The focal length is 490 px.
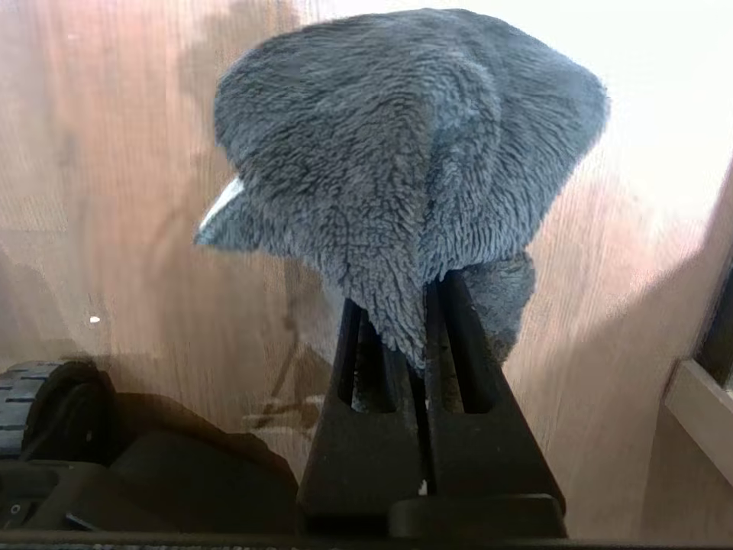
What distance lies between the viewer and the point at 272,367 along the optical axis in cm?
55.2

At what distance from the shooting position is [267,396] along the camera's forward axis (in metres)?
0.57

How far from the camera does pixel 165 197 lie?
0.47 meters

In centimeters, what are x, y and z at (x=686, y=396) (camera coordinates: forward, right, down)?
(59.4, 38.7, 14.7)

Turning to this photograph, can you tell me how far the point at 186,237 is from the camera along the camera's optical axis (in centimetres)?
48.8

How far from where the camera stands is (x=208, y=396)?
568 mm

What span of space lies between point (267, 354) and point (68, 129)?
0.953 ft

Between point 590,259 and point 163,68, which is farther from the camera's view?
point 590,259

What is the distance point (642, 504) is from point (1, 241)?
0.86 meters

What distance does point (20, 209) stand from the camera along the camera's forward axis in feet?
1.56

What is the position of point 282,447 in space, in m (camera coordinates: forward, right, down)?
(0.601, -0.103, 0.211)

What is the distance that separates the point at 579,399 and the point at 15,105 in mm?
667

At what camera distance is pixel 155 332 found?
0.53 meters

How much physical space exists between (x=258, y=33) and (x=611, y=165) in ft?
1.13

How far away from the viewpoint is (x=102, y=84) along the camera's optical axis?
425 mm

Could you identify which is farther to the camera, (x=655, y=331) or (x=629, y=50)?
(x=655, y=331)

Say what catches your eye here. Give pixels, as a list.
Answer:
- cloth (399, 160)

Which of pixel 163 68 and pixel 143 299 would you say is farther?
pixel 143 299
